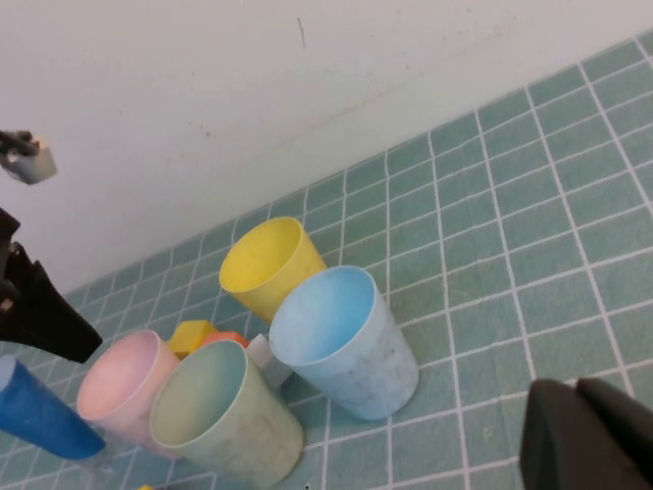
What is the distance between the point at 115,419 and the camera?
434 millimetres

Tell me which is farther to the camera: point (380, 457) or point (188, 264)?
point (188, 264)

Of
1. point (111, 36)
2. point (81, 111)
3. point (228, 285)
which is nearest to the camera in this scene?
point (228, 285)

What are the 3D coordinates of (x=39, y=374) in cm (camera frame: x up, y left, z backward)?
(-14.3, 33.0, -73.3)

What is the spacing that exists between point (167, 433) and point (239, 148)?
0.36 m

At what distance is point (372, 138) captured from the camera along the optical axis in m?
0.65

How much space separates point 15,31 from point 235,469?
0.47 meters

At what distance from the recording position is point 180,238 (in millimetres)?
768

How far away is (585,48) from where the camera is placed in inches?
22.70

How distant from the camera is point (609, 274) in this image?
0.41 meters

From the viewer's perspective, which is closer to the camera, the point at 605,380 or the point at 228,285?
the point at 605,380

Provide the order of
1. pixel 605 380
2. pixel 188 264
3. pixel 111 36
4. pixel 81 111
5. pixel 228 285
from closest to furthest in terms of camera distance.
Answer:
pixel 605 380 → pixel 228 285 → pixel 111 36 → pixel 81 111 → pixel 188 264

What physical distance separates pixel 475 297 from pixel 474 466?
0.426ft

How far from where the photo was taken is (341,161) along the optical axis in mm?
675

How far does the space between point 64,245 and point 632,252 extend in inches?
25.77

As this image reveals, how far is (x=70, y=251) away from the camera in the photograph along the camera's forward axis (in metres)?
0.80

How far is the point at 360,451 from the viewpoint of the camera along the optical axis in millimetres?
416

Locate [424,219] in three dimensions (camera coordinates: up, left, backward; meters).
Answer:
(0.030, -0.094, -0.547)

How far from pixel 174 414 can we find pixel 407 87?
38.3 centimetres

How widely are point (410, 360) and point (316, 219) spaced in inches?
9.92

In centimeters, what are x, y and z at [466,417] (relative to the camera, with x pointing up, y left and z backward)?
(-10.4, -9.3, -39.2)

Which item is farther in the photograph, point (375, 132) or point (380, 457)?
point (375, 132)

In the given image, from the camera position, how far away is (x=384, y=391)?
0.40 meters
